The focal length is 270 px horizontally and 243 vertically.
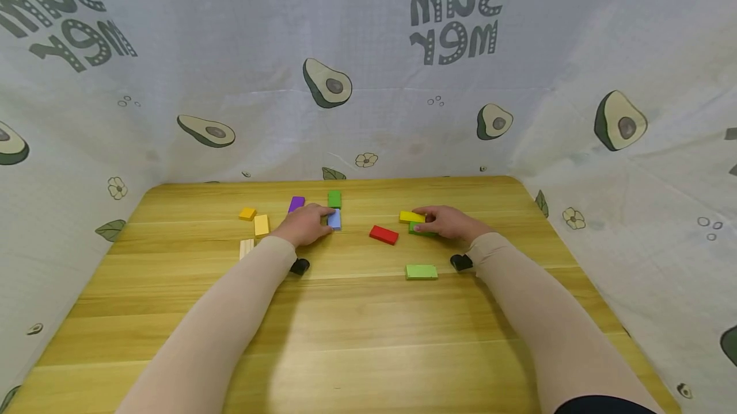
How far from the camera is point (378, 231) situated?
598 mm

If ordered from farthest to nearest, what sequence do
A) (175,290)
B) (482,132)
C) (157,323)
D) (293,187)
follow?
1. (293,187)
2. (482,132)
3. (175,290)
4. (157,323)

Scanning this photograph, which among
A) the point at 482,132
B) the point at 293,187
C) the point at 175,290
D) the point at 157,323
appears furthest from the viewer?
the point at 293,187

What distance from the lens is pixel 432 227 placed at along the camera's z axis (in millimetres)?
572

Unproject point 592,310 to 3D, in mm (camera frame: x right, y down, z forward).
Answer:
(440, 215, 503)

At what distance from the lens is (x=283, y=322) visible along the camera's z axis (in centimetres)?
48.2

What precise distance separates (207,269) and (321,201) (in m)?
0.294

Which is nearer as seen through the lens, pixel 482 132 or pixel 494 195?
pixel 482 132

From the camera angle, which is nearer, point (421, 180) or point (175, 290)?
point (175, 290)

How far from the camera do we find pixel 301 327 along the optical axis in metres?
0.477

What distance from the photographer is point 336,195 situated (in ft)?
2.207

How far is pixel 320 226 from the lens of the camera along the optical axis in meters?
0.545

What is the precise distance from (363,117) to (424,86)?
0.451ft

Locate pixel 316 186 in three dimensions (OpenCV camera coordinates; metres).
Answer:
(-0.107, -0.059, 0.699)

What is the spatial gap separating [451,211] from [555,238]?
264mm

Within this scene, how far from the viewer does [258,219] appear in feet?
2.037

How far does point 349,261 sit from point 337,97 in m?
0.368

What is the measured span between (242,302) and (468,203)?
0.560m

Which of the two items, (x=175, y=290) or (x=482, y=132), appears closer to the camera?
(x=175, y=290)

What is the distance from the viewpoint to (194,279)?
0.526 m

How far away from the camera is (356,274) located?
54.3cm

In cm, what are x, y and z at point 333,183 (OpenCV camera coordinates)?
(-6.4, -6.8, 70.9)

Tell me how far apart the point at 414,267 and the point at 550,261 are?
0.971 feet
